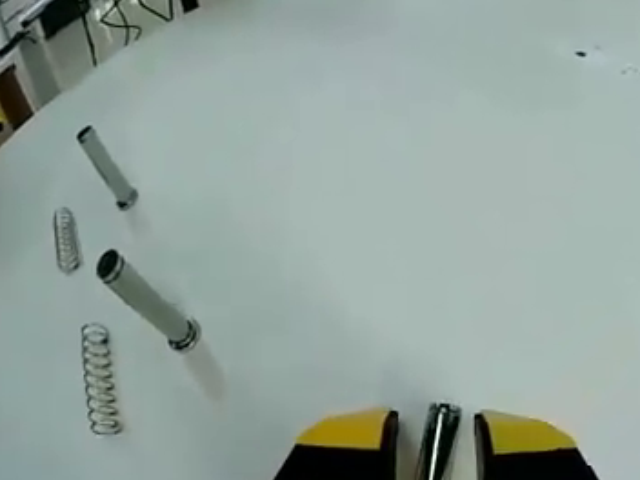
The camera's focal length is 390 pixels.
Operator: Is the surface at (x=233, y=380) less than 300 millimetres away from where the picture was taken? True or false?
Robot: true
Operator: Is the surface at (x=339, y=222) less than 300 millimetres away from where the picture was taken? True or false?
Robot: true
Operator: Is the surface at (x=228, y=255) less than 80 millimetres away from where the picture was taken? True or false?
Robot: false
